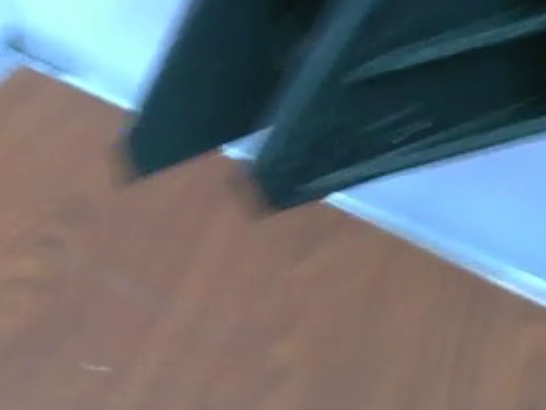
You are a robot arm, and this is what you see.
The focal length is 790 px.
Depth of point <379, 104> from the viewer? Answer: About 19.1 centimeters from the camera.
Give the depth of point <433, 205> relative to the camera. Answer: Maybe 71.0 centimeters.
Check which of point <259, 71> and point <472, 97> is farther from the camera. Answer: Point <259, 71> is the more distant one.
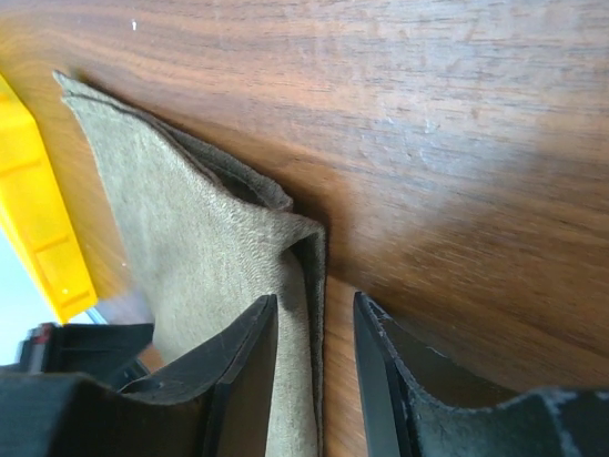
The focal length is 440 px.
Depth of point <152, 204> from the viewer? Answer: About 25.3 centimeters from the camera.
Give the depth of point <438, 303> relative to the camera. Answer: Maybe 12.2 centimeters.
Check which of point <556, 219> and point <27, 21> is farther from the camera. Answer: Point <27, 21> is the more distant one.
